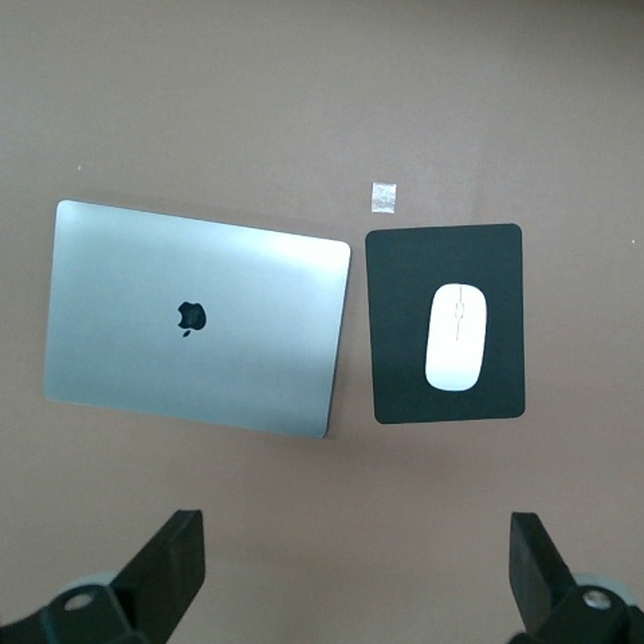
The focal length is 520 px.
- Depth of the white oval mouse from the viewer? Roughly is fine.
- 550 millimeters
- left/right distance from the fingertips to the white oval mouse
Roughly is fine.
- right by 82 millimeters
- How far do I need to slide sideways to line up with the silver laptop? Roughly is fine.
- left by 204 millimeters
- Report the distance the silver laptop lies ahead of the fingertips along the gripper's heading. Roughly is fine.
- 381 millimeters
- need to line up on the small pale scrap, how much each way
Roughly is fine.
- right by 0 millimeters / up by 170 millimeters
- Find the gripper-frame vertical offset from the pointing axis to the silver laptop. Roughly is fine.
- up by 39 millimeters
- To aim straight at the white oval mouse, how far up or down in the gripper's own frame should the gripper travel? Roughly is fine.
- up by 49 millimeters
